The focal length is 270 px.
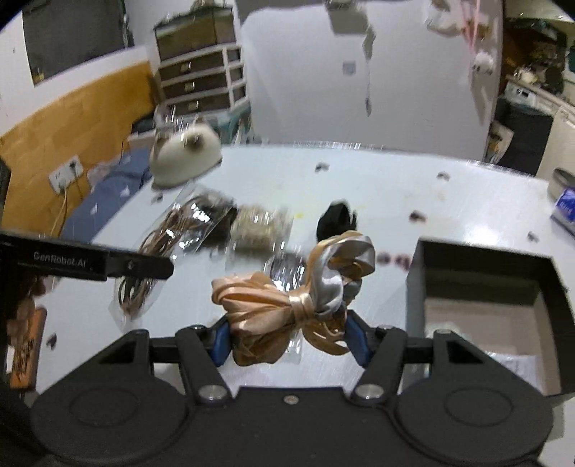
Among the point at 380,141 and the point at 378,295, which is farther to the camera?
the point at 380,141

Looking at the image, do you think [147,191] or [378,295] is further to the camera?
[147,191]

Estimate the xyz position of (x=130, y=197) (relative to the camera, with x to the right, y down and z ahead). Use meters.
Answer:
(-0.548, -0.177, 0.767)

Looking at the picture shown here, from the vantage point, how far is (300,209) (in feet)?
1.414

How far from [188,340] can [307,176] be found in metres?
0.461

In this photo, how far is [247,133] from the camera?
46.21 inches

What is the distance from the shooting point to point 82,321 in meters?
0.299

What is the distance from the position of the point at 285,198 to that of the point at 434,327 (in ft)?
1.035

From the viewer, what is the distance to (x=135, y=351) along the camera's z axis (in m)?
0.069

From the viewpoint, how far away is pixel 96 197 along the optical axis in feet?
2.516

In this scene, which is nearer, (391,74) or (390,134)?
(391,74)

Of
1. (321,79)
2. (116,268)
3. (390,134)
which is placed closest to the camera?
(116,268)

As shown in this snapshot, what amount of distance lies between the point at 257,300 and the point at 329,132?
1.184 m

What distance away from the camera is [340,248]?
13.2 centimetres

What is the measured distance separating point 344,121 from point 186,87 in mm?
708

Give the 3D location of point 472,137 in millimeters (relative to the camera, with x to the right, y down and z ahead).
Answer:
(816, -510, 941)

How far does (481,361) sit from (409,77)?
3.856 ft

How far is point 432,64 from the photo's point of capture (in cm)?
78.5

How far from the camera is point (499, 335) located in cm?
22.9

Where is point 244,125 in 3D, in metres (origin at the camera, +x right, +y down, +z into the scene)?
(-0.226, -0.571, 1.122)

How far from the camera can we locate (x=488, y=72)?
676 mm

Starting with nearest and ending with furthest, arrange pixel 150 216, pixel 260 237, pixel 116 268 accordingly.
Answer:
pixel 116 268 → pixel 260 237 → pixel 150 216

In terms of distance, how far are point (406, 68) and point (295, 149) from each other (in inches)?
28.41
